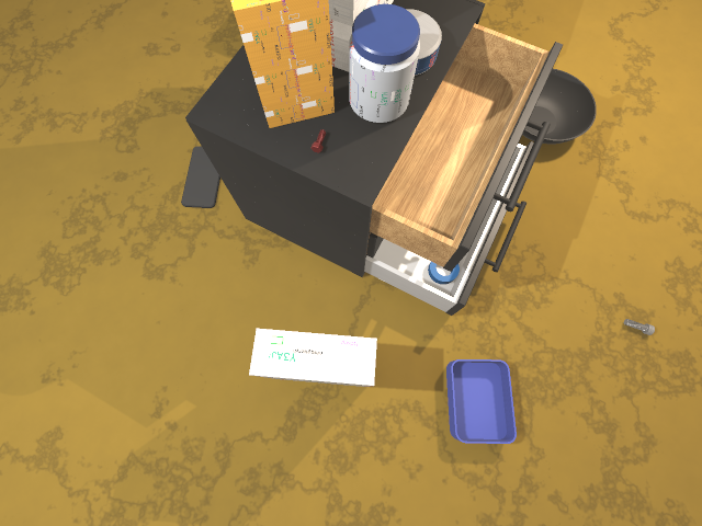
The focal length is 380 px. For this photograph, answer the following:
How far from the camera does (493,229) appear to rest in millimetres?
670

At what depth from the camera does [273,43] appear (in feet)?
1.243

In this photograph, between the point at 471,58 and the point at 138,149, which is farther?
the point at 138,149

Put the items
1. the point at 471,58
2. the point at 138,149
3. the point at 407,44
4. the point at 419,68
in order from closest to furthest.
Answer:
the point at 407,44
the point at 419,68
the point at 471,58
the point at 138,149

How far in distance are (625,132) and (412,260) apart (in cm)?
57.2

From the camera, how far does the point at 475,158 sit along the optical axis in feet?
1.930

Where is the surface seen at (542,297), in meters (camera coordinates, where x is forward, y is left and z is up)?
(0.731, -0.363, -0.066)

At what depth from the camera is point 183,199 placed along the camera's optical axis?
783mm

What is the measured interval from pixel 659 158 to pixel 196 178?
0.985 metres

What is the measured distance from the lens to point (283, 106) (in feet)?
1.516

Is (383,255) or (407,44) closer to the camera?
(407,44)

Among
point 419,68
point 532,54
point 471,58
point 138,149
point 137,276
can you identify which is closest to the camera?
point 419,68

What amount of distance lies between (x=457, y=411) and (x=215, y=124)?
1.928ft

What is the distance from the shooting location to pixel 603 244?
0.765m

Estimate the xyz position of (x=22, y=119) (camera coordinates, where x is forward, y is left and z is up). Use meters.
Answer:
(0.852, 0.727, 0.317)

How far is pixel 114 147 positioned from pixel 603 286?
41.00 inches

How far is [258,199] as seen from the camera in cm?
63.4

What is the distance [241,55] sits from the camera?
0.528 m

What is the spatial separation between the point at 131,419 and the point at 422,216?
23.46 inches

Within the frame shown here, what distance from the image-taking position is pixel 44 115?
0.855 m

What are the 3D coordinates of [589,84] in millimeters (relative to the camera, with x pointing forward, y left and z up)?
(888, -550, 411)

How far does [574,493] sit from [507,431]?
138 mm

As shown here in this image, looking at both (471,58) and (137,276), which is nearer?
(471,58)
